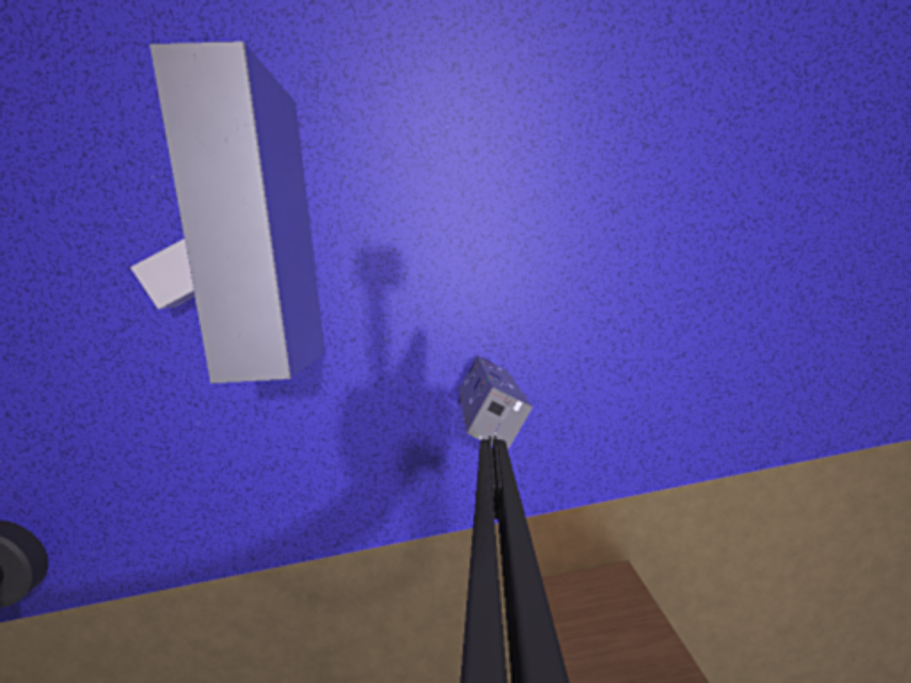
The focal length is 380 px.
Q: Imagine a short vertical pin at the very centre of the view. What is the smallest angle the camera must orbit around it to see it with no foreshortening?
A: About 79 degrees.
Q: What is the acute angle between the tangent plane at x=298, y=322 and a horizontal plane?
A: About 90 degrees.
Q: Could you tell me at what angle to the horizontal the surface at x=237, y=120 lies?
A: About 0 degrees.
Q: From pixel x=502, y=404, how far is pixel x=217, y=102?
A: About 28 centimeters.
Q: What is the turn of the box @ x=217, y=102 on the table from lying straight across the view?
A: About 87 degrees.
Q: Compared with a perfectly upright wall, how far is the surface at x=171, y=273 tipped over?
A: About 90 degrees.
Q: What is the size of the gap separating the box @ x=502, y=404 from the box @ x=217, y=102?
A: About 14 centimeters.
